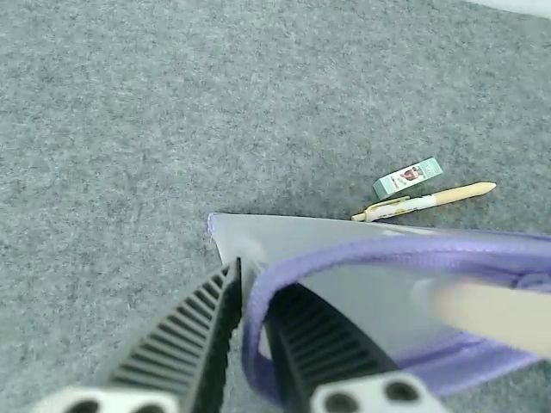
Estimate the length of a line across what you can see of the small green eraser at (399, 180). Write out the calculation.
Physical size ≈ 6.0 cm
Edges: (375, 191), (438, 163)
Apparent size = sqrt((438 - 375)^2 + (191 - 163)^2) = 69 px
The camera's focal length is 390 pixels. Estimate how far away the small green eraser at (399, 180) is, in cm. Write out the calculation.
Depth = focal length * physical size / apparent size = 390 * 6.0 / 69 = 33.9 cm
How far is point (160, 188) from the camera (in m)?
0.303
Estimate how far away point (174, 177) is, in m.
0.308
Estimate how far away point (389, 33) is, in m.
0.394
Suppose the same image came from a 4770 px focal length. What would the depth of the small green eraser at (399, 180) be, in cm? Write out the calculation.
Depth = focal length * physical size / apparent size = 4770 * 6.0 / 69 = 414.8 cm
